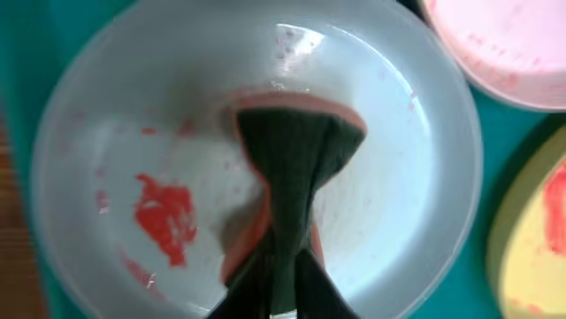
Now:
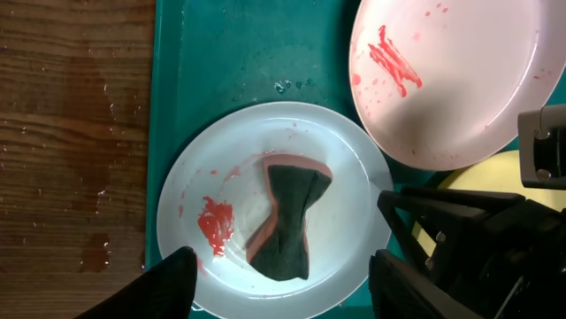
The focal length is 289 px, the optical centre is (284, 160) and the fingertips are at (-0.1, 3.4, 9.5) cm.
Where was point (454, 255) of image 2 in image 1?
out of view
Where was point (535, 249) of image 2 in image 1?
out of view
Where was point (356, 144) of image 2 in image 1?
[409, 66]
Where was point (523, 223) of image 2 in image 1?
out of view
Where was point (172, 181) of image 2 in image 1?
[64, 148]
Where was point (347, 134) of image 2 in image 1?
[392, 44]
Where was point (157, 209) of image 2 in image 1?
[34, 202]
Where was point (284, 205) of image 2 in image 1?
[275, 186]
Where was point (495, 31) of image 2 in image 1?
out of view
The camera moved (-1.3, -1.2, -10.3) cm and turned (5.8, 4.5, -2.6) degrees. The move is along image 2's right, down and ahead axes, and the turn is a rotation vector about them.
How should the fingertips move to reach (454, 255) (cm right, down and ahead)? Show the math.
Same point in image 1: out of view, so can't triangulate
Depth by eye ≈ 15.8 cm
Right of the camera = (x - centre x) × depth / focal length = (454 - 284) × 15.8 / 289 = 9.3 cm
Down from the camera = (y - centre y) × depth / focal length = (255 - 160) × 15.8 / 289 = 5.2 cm
Offset = (right, down, depth) - fingertips = (9.3, 5.2, 15.8) - (-0.1, 3.4, 9.5) = (9.4, 1.8, 6.3) cm
Between the fingers? no
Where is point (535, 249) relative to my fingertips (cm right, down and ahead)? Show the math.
Same point in image 1: out of view, so can't triangulate
Depth by eye ≈ 14.0 cm
Right of the camera ≈ 12.4 cm
Down from the camera ≈ 4.4 cm
Offset = (right, down, depth) - fingertips = (12.4, 4.4, 14.0) - (-0.1, 3.4, 9.5) = (12.5, 1.0, 4.5) cm
Between the fingers? no
